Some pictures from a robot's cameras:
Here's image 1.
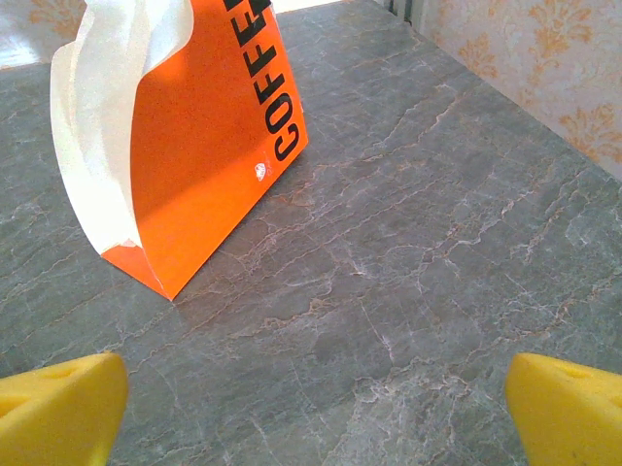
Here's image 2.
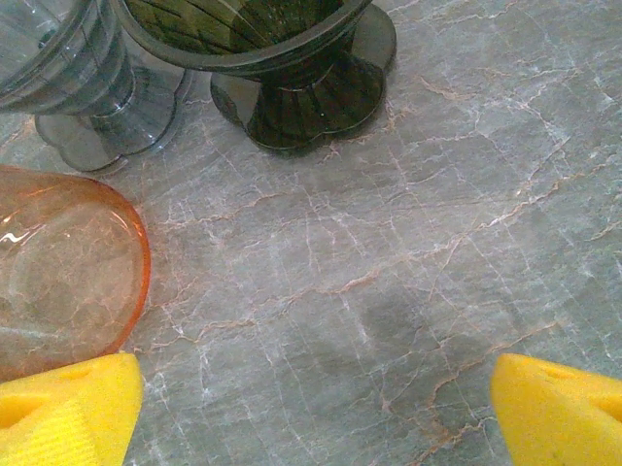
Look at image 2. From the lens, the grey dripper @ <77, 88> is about 163 mm away.
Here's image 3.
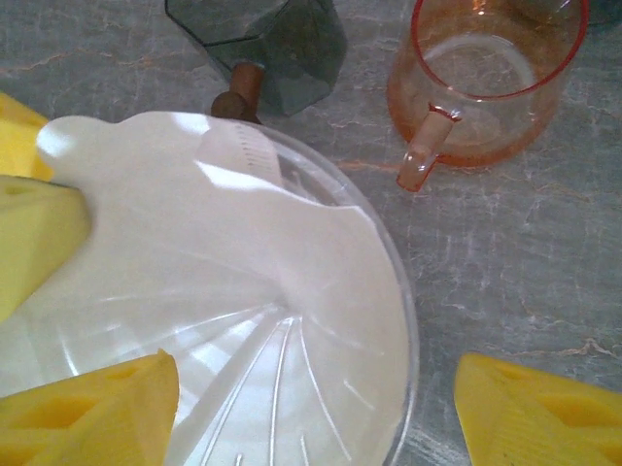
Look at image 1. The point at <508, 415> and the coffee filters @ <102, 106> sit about 193 mm from each other.
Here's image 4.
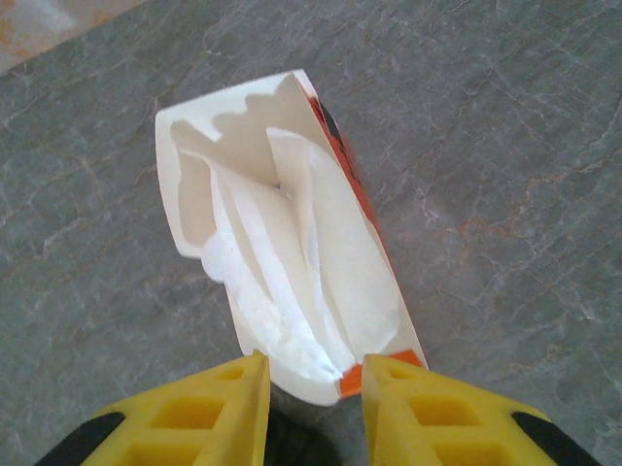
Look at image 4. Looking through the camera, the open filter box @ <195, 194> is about 128 mm away.
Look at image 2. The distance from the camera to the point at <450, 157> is 178 mm.
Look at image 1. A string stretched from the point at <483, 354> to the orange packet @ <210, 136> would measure 154 mm.
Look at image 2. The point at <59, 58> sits 139 mm from the camera.
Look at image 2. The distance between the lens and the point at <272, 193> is 193 mm.
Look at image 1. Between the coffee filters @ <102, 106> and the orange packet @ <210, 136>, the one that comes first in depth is the coffee filters.
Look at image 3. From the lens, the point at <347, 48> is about 276 mm away.
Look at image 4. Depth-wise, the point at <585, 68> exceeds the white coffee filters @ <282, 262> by 105 mm.
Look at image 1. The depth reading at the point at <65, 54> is 162 mm.
